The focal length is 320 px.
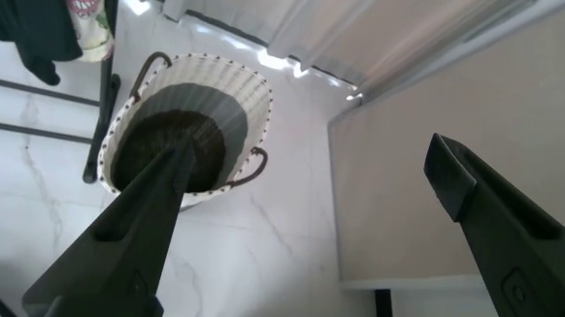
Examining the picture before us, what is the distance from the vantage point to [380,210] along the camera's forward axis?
4.248 ft

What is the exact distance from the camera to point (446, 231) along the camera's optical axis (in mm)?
1063

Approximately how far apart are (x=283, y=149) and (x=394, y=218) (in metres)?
0.566

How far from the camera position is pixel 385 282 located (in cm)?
120.3

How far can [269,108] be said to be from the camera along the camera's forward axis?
931 mm

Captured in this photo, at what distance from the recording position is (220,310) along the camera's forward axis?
109.1cm

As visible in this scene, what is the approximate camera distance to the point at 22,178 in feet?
3.102

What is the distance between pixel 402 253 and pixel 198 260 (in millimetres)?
750

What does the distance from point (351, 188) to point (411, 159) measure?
12.32 inches

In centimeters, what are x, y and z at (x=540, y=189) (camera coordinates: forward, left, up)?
(87.5, -73.8, -8.9)

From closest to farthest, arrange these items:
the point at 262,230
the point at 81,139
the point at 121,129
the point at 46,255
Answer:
the point at 121,129 → the point at 46,255 → the point at 81,139 → the point at 262,230

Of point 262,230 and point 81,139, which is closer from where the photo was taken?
point 81,139

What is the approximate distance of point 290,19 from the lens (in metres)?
1.404

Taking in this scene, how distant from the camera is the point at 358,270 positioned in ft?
4.314

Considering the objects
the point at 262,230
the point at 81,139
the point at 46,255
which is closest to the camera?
the point at 46,255

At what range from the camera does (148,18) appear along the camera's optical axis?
132.8 cm

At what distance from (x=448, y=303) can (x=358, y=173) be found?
607 millimetres

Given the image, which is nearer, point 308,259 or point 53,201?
point 53,201

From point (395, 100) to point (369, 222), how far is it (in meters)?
0.543

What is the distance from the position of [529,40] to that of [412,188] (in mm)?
622

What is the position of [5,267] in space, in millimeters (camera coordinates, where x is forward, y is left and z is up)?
(865, 758, -298)

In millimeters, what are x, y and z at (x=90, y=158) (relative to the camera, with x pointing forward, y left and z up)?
(1050, 640, 0)

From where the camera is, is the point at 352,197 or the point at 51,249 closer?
the point at 51,249
